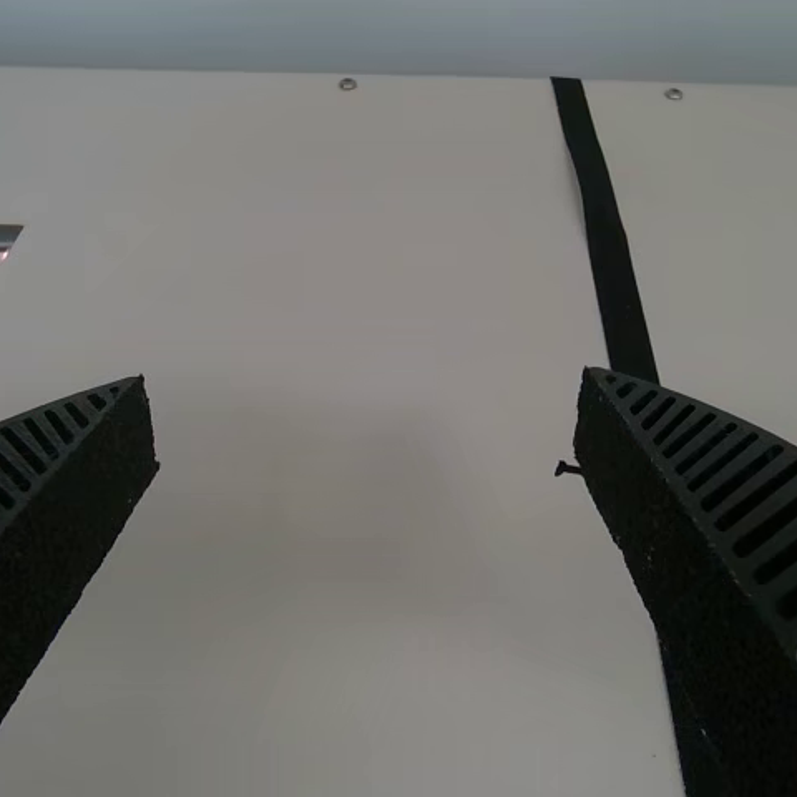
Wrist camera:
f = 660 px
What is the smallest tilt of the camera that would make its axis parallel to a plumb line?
36°
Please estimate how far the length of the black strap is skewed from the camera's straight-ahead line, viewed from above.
3°
